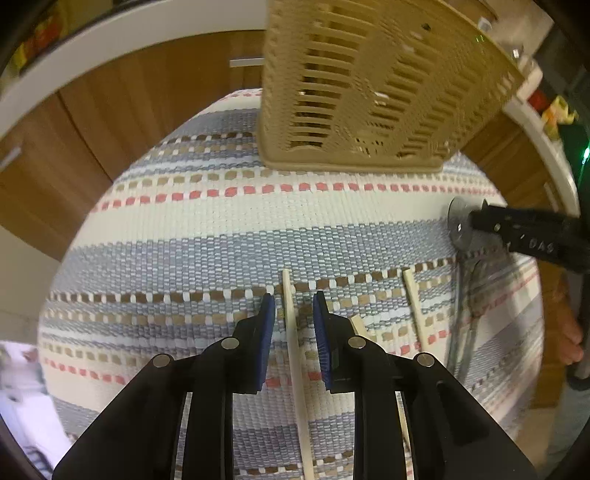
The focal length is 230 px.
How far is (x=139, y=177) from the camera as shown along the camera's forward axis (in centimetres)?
14.1

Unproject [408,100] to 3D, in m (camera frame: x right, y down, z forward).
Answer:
(0.068, -0.087, 0.104)

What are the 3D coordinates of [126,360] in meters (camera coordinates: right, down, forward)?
(-0.109, 0.075, 0.102)

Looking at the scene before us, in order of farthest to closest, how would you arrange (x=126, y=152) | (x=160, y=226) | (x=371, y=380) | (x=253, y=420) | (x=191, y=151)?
(x=126, y=152) > (x=191, y=151) > (x=160, y=226) > (x=253, y=420) > (x=371, y=380)

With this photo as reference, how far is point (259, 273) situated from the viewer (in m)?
0.14

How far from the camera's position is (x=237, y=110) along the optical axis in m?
0.18

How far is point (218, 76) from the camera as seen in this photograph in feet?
0.67

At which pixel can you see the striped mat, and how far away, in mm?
[221, 229], 141 mm

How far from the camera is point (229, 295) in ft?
0.42

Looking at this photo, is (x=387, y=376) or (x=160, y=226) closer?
(x=387, y=376)

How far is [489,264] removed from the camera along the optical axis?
17.0 cm

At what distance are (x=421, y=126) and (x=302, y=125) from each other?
0.09 metres

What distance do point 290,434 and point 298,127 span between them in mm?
192

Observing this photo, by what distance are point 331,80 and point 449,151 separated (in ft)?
0.47

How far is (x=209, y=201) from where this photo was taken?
146 millimetres

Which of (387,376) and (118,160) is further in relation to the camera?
(118,160)

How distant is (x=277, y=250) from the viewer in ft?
0.47

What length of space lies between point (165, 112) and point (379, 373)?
33.8 centimetres
